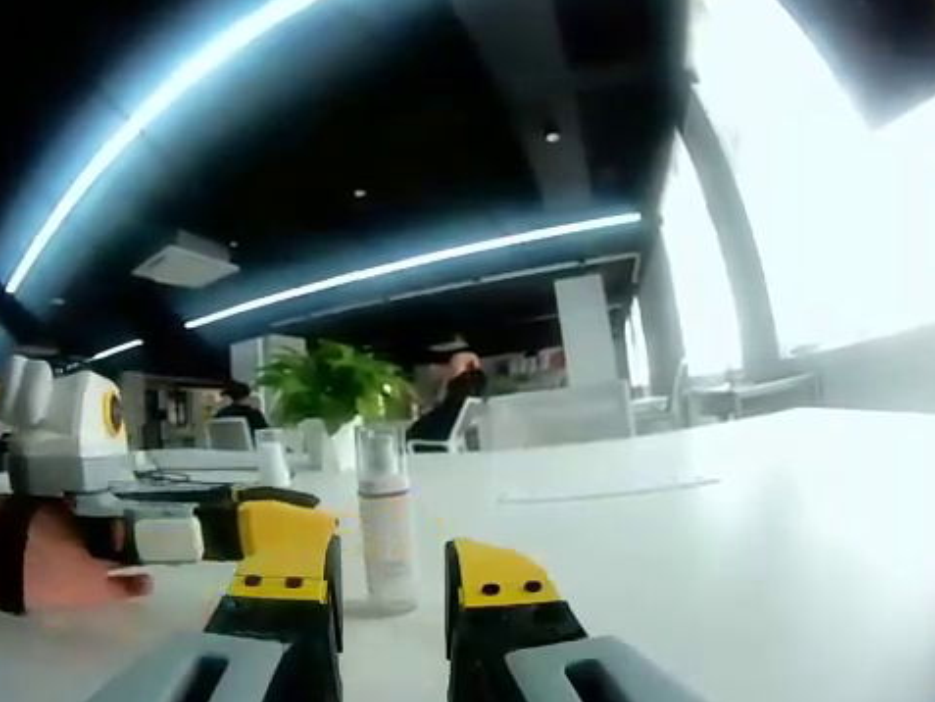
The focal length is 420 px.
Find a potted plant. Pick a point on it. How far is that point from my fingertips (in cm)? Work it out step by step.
Where the fingertips would meet: at (442, 512), depth ≈ 12.8 cm
Potted plant: at (330, 391), depth ≈ 91.9 cm
Forward = object depth - fingertip depth = 91.9 - 12.8 = 79.1 cm
Right of the fingertips ≈ -18.6 cm
Down from the fingertips ≈ 5.4 cm
Straight-line distance = √(forward² + right² + down²) = √(79.1² + (-18.6)² + 5.4²) = 81.4 cm
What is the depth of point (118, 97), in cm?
167.4
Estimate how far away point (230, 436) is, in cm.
296.2
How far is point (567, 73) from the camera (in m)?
2.038
